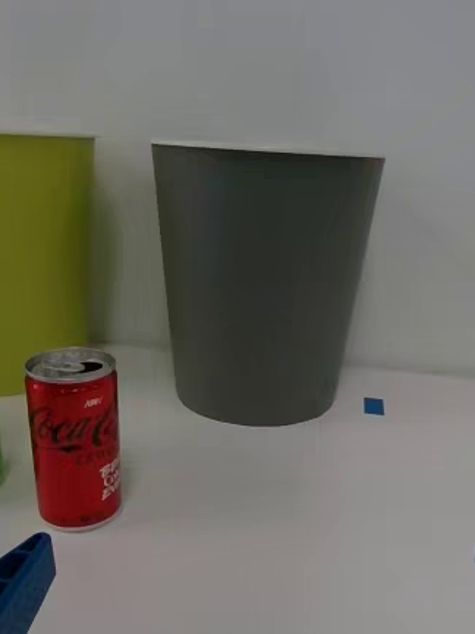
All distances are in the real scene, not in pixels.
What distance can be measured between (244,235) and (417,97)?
26.2 cm

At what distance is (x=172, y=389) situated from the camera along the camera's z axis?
1.874ft

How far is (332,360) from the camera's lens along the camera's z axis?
1.695ft

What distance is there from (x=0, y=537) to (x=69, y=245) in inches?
10.95

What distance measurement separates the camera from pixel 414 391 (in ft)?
1.945

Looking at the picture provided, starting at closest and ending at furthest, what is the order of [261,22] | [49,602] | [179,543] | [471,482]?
[49,602] < [179,543] < [471,482] < [261,22]

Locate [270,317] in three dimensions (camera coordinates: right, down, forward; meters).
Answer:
(0.027, 0.001, 0.468)

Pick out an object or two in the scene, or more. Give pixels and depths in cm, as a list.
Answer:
- light green bin (5, 251): 49.5 cm
- small red can (76, 442): 33.3 cm
- gray bin (267, 285): 45.8 cm

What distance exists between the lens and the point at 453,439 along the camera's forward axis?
49.3 cm

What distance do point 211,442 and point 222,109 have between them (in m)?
0.338

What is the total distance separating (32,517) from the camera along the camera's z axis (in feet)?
1.196

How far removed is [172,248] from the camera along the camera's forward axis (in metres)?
0.487

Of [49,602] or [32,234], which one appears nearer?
[49,602]

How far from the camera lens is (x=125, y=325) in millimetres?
686

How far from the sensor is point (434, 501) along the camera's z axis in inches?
15.70

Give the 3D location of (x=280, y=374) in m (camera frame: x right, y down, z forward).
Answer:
(0.037, 0.050, 0.488)

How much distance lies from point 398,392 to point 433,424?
2.89 inches
